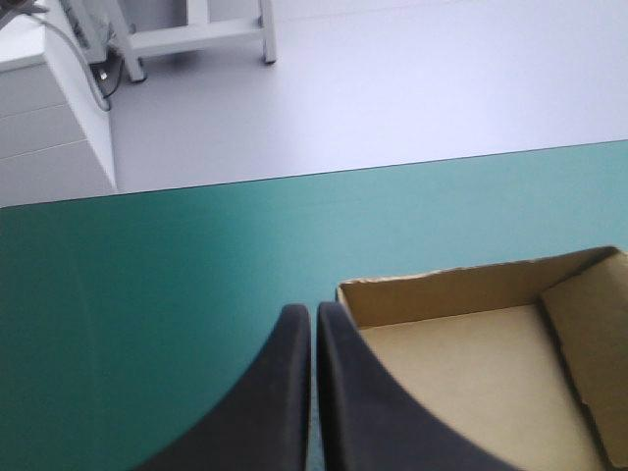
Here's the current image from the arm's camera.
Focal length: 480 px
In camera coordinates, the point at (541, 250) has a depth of 24.0 in.
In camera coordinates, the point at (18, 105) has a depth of 53.2 in.
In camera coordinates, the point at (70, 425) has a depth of 19.8 in.
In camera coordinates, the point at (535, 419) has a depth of 19.2 in.
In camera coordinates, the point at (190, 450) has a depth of 2.4 in.
